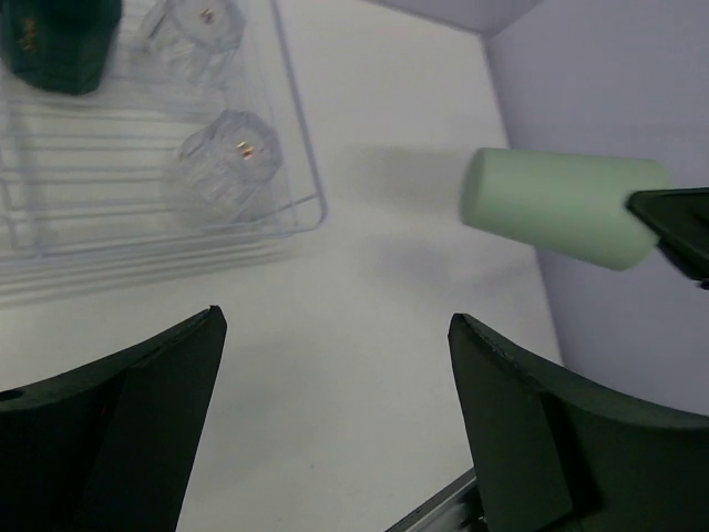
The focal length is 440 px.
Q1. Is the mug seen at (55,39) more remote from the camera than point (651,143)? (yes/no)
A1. No.

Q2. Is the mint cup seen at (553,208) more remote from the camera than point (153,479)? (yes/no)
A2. Yes.

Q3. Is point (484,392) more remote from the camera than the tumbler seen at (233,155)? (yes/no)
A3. No.

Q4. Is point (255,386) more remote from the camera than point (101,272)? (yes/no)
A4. Yes.

